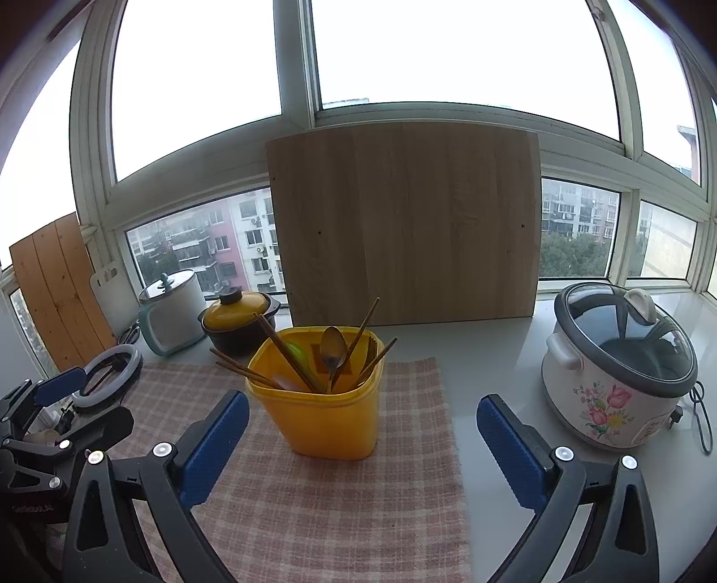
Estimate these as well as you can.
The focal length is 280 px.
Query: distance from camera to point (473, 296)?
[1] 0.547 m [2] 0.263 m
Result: 1
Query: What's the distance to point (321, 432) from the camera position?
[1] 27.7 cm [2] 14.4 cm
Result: 1
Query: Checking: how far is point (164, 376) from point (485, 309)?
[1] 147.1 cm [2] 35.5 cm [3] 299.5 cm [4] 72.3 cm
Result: 4
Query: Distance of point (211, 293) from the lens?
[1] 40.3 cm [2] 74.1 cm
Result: 2
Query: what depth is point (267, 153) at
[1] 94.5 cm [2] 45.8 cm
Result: 2
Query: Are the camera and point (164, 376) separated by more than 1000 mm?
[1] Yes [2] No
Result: 2
